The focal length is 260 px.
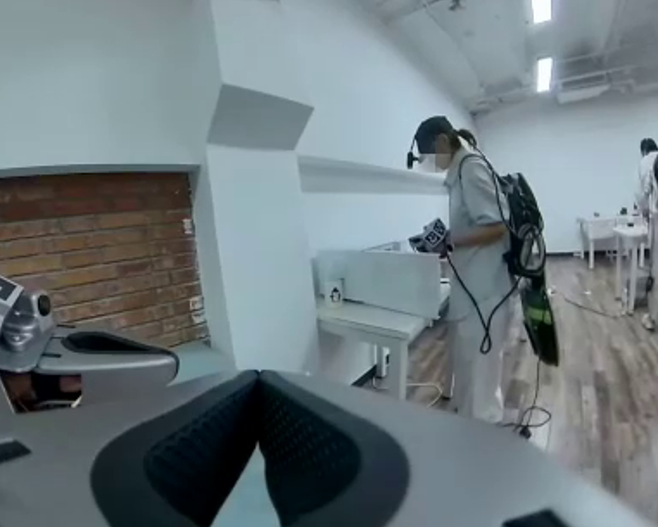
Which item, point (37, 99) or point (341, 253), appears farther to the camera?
point (341, 253)

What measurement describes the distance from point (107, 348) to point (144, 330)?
77.7cm

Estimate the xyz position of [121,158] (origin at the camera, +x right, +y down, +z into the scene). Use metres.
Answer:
(-0.594, -0.307, 0.563)

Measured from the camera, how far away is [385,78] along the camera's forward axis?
1.813 metres

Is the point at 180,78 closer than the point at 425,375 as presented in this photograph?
Yes

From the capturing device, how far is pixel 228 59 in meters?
0.610

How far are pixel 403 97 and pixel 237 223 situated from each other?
2002 mm

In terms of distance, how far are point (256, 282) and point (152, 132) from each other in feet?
2.044

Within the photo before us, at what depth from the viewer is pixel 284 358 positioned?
100.3 centimetres

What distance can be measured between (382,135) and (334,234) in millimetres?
793

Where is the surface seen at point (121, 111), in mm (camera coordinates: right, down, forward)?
(-607, -463, 542)

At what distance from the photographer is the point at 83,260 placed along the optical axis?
58.9 cm

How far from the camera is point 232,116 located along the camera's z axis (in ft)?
2.334

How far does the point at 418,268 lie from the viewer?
3.332ft

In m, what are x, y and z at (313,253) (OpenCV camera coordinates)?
(-0.080, -0.054, 1.375)

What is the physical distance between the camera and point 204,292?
2.972 ft

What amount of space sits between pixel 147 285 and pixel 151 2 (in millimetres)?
1089

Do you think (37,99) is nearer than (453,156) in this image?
Yes

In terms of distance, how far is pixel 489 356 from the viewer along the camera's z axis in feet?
3.505

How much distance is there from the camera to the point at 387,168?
66.95 inches

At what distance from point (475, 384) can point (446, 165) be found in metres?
0.963

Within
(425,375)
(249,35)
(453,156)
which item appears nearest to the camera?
(249,35)

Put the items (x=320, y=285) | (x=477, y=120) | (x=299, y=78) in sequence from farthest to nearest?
(x=477, y=120) > (x=320, y=285) > (x=299, y=78)
